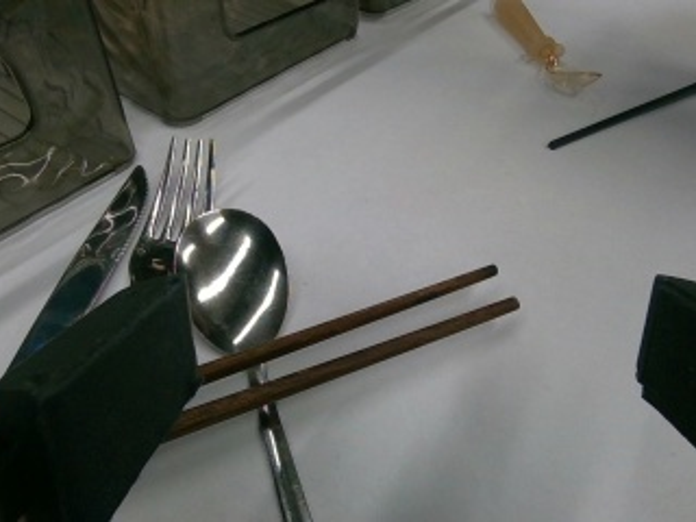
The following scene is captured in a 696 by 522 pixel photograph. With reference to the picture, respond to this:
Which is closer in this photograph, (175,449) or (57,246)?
(175,449)

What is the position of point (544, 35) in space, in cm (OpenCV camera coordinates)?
(13.4, -15.4, 31.3)

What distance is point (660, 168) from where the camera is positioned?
0.783ft

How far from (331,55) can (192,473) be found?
0.240 metres

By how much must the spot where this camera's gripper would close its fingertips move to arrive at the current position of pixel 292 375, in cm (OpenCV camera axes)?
(-3.2, 2.5, 2.4)

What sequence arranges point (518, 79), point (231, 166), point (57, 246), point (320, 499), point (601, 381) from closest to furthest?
point (320, 499), point (601, 381), point (57, 246), point (231, 166), point (518, 79)

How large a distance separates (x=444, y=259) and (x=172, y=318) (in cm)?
12.6

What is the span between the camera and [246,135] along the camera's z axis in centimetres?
22.6

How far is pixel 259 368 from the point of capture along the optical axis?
147mm

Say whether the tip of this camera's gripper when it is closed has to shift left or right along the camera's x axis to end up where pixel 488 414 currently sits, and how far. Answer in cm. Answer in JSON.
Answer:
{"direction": "right", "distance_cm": 2.8}

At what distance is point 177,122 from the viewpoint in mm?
224

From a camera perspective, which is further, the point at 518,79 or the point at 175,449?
the point at 518,79

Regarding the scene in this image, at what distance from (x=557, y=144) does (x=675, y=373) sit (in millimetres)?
193

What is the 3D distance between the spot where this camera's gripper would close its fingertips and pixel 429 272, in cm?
6.9

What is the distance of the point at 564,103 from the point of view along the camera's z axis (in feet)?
0.896

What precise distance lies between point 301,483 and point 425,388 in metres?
0.047

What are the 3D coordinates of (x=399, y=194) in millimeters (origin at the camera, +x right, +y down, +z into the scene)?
(23, -29, 208)

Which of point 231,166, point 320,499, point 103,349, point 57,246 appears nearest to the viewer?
point 103,349

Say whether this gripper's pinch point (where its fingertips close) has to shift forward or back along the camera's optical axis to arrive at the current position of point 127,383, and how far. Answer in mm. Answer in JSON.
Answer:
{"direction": "back", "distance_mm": 45}

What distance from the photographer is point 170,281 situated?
81mm

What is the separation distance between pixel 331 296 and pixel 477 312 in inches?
2.01

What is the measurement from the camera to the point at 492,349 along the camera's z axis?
0.524 feet

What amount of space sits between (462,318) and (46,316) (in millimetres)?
132

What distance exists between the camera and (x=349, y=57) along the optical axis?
285mm

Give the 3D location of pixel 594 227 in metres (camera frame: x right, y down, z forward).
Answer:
(0.110, -0.015, 0.205)

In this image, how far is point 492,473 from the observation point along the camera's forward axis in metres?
0.133

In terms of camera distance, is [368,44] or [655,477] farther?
[368,44]
